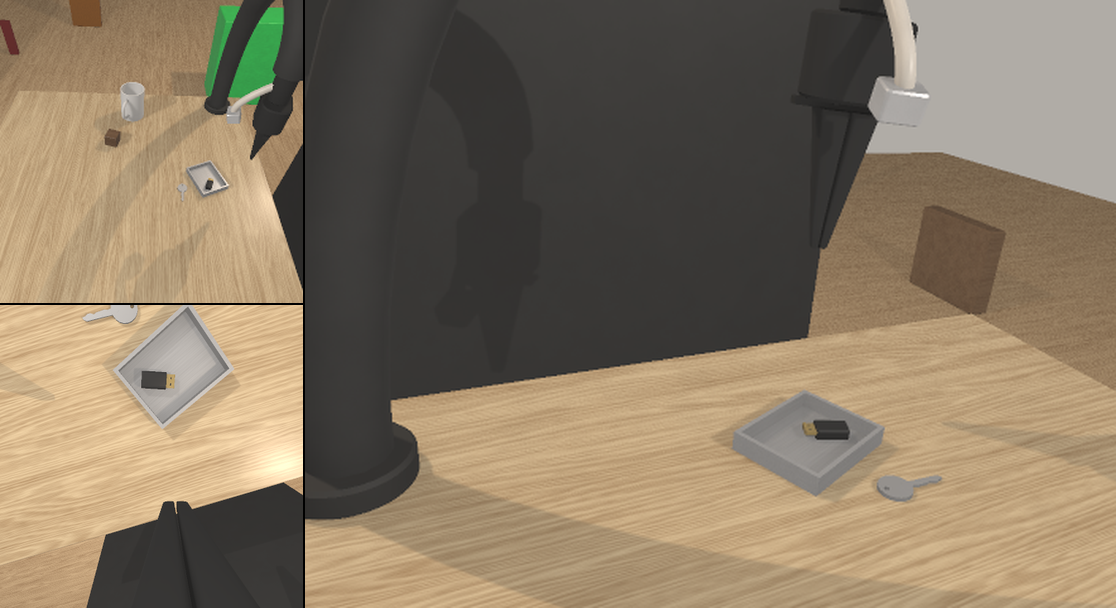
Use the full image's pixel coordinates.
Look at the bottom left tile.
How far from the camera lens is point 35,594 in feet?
4.085

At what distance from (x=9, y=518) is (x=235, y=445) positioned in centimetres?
29.7

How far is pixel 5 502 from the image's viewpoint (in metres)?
0.276

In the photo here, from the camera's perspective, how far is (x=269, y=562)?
1.824ft

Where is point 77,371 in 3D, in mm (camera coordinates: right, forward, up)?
(-78, 235, 91)

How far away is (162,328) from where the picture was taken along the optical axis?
0.691 ft

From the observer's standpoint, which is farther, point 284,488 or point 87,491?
point 284,488

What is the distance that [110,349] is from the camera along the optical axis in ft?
0.753

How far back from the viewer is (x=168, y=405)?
245mm

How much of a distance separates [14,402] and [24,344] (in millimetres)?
61

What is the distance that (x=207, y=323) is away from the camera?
0.738 ft

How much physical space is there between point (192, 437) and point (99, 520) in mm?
161

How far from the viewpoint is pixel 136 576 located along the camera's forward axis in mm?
650

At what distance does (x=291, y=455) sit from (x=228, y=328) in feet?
0.557

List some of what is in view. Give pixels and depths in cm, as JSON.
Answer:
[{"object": "plug", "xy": [157, 380], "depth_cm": 22.7}, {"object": "key", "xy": [117, 313], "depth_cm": 21.7}, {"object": "tray", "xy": [178, 357], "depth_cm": 23.1}]

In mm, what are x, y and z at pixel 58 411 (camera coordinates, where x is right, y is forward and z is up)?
(-103, 246, 51)
